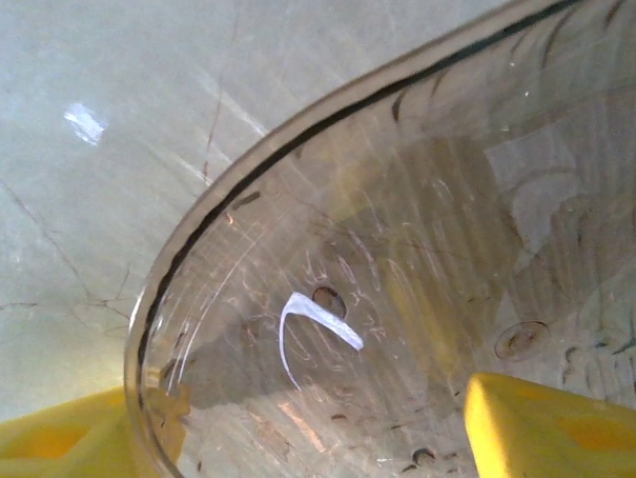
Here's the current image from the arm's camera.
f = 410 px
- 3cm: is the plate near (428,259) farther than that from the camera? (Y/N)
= Y
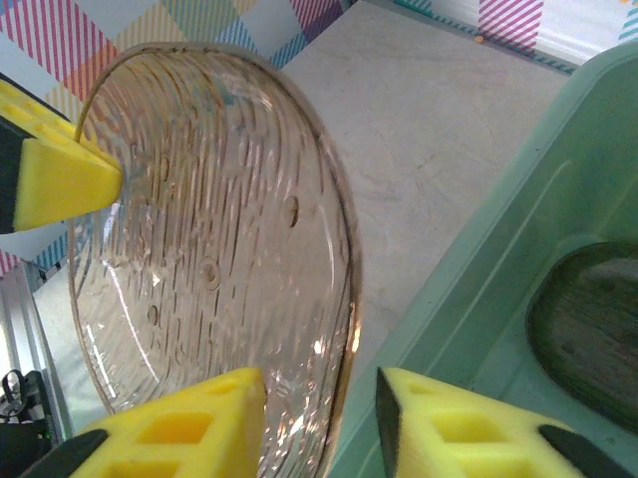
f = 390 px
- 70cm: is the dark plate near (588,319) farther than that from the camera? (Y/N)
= N
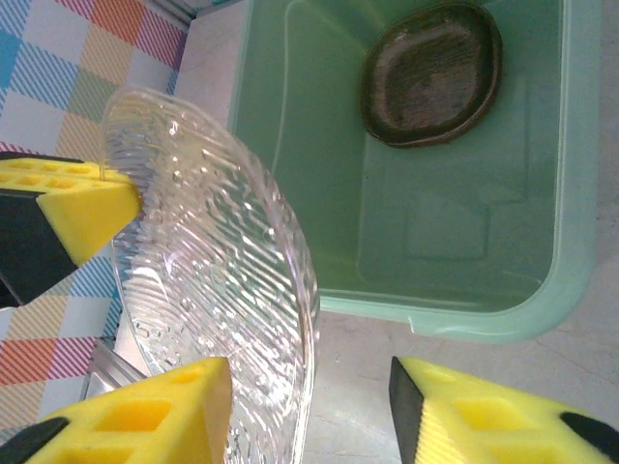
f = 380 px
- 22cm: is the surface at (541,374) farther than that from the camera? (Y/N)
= Y
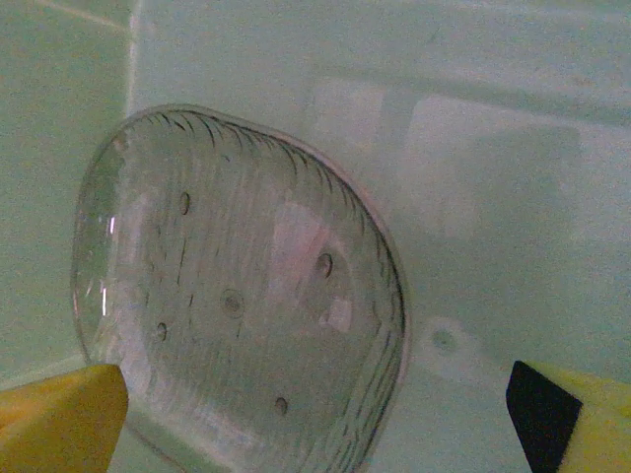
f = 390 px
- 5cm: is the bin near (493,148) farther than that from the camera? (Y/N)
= Y
